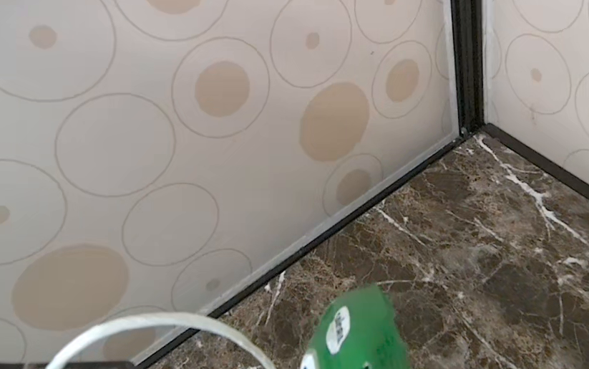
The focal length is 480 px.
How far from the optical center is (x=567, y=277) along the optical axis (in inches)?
18.89

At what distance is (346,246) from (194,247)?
0.183m

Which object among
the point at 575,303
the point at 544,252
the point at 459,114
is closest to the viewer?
the point at 575,303

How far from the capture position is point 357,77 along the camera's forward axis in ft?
1.971

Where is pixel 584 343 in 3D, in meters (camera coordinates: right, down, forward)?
(0.286, 0.147, 0.432)

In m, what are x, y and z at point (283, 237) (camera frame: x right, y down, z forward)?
(-0.009, 0.068, 0.675)

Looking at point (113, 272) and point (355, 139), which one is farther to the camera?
point (355, 139)

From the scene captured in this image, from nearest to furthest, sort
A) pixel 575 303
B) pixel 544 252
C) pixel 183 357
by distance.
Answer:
pixel 575 303
pixel 544 252
pixel 183 357

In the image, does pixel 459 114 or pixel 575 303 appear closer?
pixel 575 303

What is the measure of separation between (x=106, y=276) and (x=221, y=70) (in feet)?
0.813

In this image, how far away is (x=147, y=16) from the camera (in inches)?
18.06

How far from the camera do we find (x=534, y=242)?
1.708 feet

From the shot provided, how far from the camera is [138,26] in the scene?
18.05 inches

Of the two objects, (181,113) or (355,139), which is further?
(355,139)

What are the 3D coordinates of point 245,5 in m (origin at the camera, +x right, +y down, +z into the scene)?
(-0.044, -0.167, 0.492)

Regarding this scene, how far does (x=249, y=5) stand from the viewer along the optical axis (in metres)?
0.494

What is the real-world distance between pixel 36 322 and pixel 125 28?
1.008ft

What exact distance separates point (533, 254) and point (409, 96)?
264 millimetres

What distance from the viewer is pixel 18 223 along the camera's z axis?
0.500 m

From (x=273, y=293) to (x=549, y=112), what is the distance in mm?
413

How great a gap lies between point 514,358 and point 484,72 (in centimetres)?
38.4

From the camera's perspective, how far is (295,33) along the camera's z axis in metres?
0.531

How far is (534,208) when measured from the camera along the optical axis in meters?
0.552
